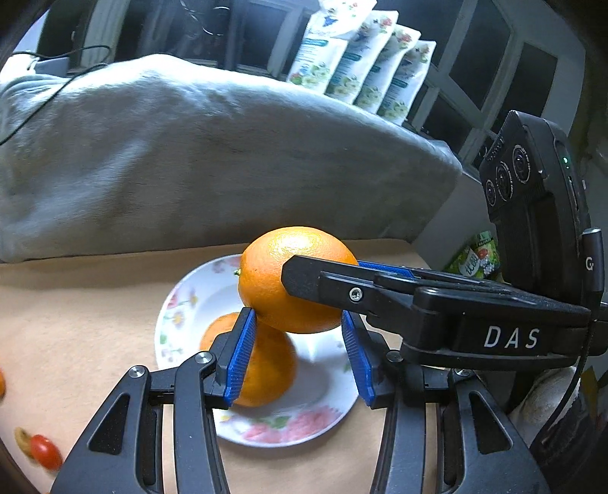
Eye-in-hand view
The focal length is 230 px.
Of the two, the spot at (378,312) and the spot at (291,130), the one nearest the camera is the spot at (378,312).
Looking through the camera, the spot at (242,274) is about 12.3 cm away.
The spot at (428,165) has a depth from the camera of 27.7 cm.
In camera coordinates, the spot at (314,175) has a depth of 22.8 cm.
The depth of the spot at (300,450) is 13.7 cm.
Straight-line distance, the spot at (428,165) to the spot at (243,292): 29.9 cm.
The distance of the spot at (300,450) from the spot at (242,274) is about 15.0 cm.
